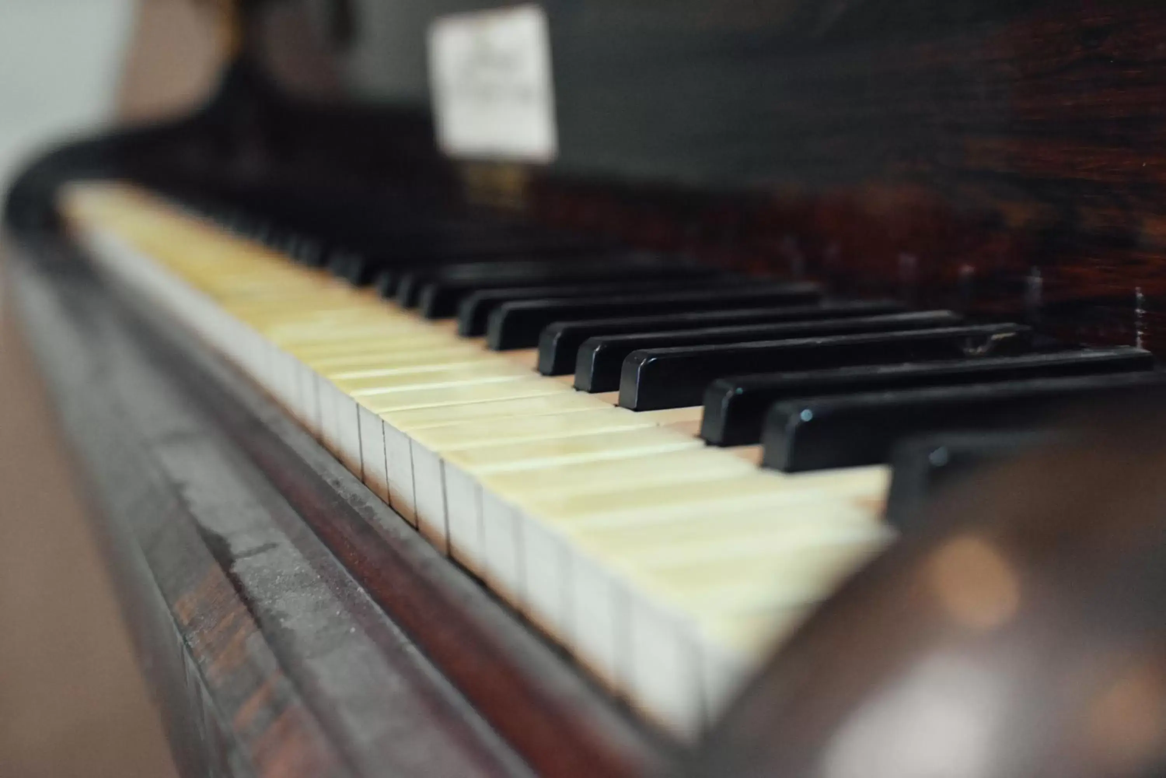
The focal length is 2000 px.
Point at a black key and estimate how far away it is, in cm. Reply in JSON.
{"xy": [767, 389], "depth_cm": 35.8}
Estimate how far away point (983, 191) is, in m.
0.43
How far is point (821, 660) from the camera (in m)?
0.25
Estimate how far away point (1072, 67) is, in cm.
40.6
